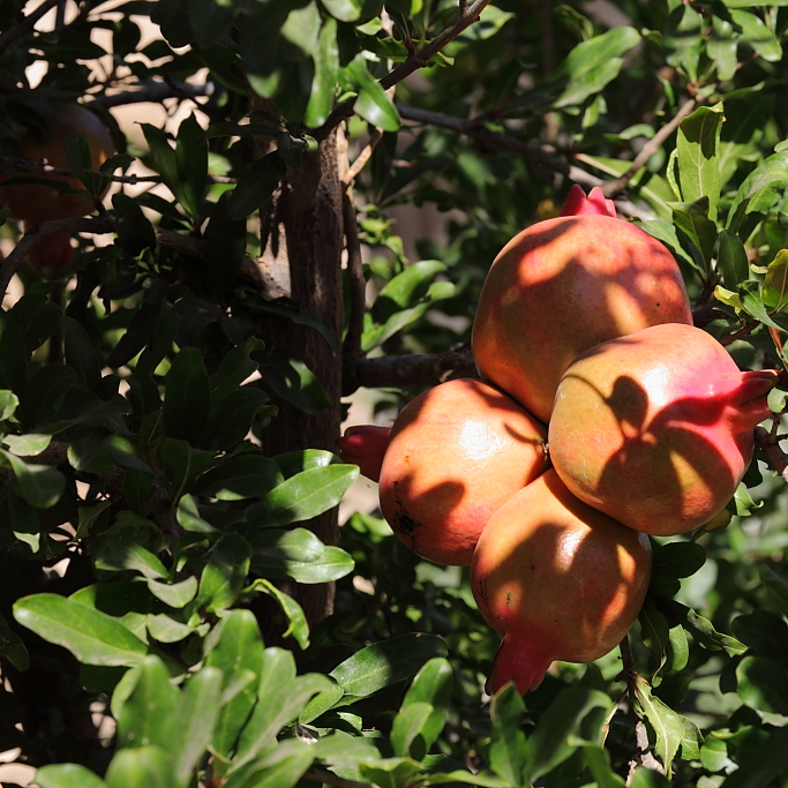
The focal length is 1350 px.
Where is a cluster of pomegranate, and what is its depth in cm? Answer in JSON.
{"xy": [569, 437], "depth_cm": 51.2}
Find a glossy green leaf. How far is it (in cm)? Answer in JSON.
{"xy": [80, 630], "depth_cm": 47.9}
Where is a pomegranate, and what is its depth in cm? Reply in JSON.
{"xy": [570, 297], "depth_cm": 53.9}
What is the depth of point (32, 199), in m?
0.731
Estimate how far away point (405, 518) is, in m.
0.554
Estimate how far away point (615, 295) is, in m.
0.541
